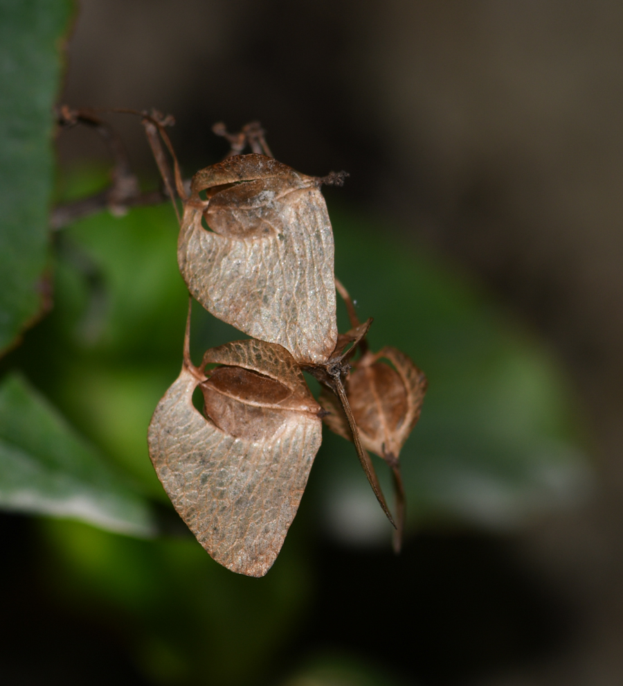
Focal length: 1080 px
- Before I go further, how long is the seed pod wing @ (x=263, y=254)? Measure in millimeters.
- About 18 millimeters.
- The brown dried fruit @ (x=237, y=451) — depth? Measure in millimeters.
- Looks like 89 millimeters.
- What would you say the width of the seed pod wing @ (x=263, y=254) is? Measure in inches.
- Something like 0.5 inches.
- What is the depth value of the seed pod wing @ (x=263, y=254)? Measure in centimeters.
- 8.7 centimeters.
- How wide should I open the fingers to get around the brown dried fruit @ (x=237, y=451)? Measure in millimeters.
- Approximately 13 millimeters.
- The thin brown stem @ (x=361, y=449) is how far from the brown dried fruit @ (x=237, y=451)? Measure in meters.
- Roughly 0.012 meters.
